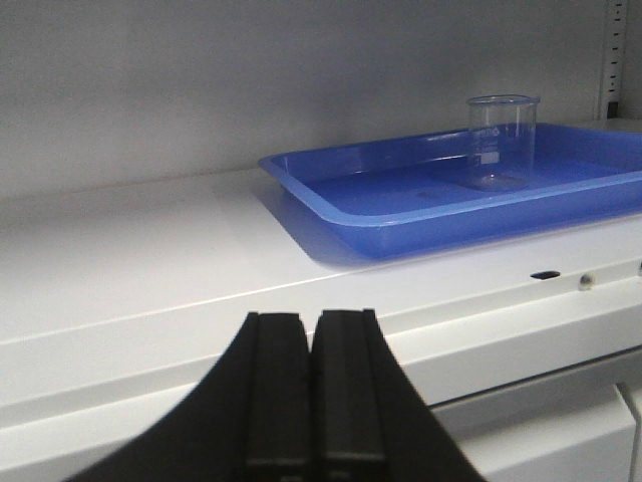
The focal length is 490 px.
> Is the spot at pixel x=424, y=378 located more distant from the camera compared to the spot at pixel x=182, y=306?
no
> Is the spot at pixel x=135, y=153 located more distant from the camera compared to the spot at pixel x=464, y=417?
yes
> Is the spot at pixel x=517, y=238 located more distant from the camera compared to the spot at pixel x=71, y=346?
yes
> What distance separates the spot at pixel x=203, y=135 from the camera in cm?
About 59.5 centimetres from the camera.
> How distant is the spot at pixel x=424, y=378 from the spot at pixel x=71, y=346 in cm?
Somewhere around 16.7 centimetres.
